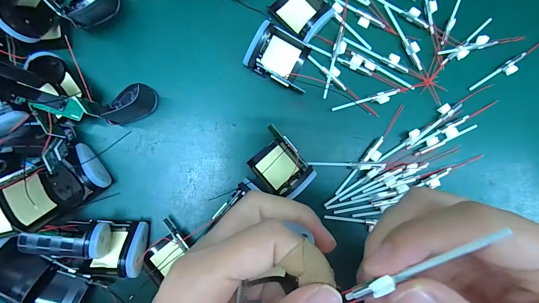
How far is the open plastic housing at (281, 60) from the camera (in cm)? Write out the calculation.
Edge pixels: (244, 56), (304, 92)
Physical span ≈ 5.3 cm
Apparent span = √((304 - 244)² + (92 - 56)²) = 70 px
Focal length ≈ 290 px
Depth = focal length · physical span / apparent span = 290 · 5.3 / 70 = 22.0 cm
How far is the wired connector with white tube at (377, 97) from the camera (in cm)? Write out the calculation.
Edge pixels: (330, 109), (414, 88)
Physical span ≈ 6.9 cm
Apparent span = √((414 - 330)² + (109 - 88)²) = 87 px
Depth = focal length · physical span / apparent span = 290 · 6.9 / 87 = 23.0 cm
